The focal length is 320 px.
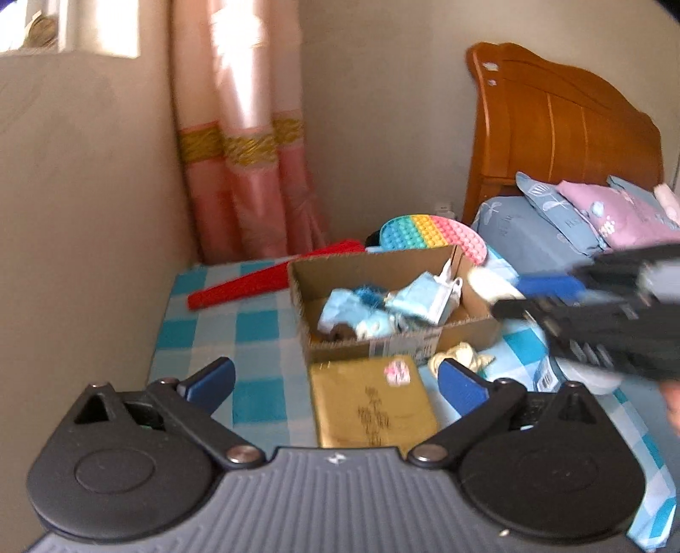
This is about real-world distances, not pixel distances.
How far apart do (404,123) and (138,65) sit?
37.61 inches

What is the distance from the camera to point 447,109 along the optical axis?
1015 millimetres

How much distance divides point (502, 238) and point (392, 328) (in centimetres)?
86.0

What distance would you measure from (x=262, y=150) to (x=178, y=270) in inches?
9.43

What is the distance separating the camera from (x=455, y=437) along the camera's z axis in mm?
65

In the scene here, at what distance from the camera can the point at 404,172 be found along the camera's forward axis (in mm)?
1154

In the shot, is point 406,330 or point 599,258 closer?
point 599,258

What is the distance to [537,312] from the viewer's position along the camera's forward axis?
148 mm

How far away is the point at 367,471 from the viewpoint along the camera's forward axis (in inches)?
2.16

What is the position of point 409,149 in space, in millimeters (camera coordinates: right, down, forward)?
(274, -516, 1098)

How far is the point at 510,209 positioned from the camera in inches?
38.11

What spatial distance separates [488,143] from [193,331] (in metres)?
1.073

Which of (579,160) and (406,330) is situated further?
(579,160)

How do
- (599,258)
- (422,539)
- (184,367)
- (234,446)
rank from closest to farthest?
1. (422,539)
2. (234,446)
3. (599,258)
4. (184,367)

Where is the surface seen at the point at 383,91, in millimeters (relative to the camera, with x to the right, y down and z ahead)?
(166, -681, 951)

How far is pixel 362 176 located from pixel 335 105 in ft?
0.954

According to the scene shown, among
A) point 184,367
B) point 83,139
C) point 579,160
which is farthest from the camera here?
point 579,160

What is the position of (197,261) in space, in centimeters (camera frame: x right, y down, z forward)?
(-28.4, -5.0, 60.2)

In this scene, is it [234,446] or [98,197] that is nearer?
[234,446]

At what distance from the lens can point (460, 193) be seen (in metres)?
1.243

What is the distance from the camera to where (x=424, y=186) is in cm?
120.3

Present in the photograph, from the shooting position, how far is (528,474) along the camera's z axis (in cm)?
4.7

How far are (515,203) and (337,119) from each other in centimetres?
71.3
